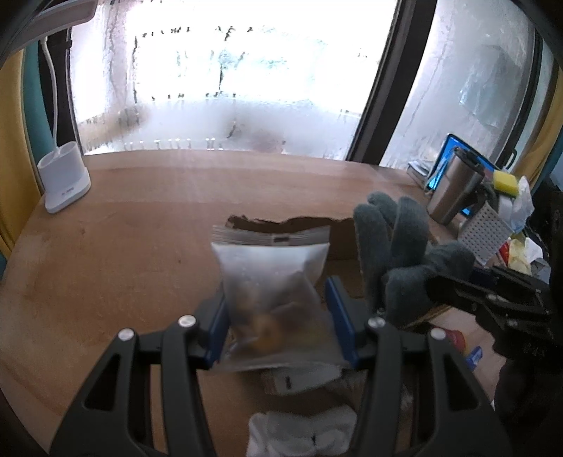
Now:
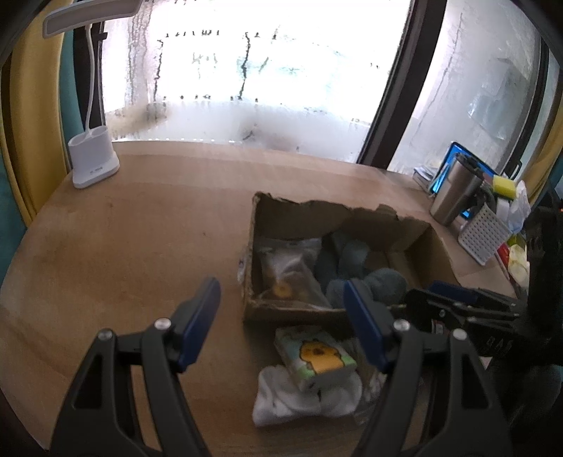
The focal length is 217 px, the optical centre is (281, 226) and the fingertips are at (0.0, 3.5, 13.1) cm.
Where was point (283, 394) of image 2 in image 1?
[275, 441]
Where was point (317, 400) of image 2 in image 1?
[311, 445]
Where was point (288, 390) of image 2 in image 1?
[281, 438]
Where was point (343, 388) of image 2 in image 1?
[338, 429]
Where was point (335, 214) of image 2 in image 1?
[321, 228]
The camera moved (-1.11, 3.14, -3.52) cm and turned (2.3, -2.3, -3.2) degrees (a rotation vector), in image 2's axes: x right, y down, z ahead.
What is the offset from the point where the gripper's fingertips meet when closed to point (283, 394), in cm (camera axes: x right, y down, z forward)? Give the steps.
In image 1: (275, 441)
Lens distortion: too large to triangulate
Estimated depth ~ 12.8 cm
Right of the camera ~ 0.2 cm
Down from the camera ~ 12.9 cm
Offset = (right, down, depth) - fingertips = (0.2, 12.9, 12.8) - (0.0, 3.5, 13.1) = (0.2, 9.4, -0.3) cm
Is that point where the fingertips would close? no
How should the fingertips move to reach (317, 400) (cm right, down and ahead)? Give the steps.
In image 1: (311, 445)
Lens distortion: too large to triangulate
Estimated depth ~ 12.8 cm
Right of the camera ~ 2.9 cm
Down from the camera ~ 13.9 cm
Offset = (right, down, depth) - fingertips = (2.9, 13.9, 12.8) - (0.0, 3.5, 13.1) = (2.9, 10.4, -0.3) cm
Is that point where the fingertips would close? no
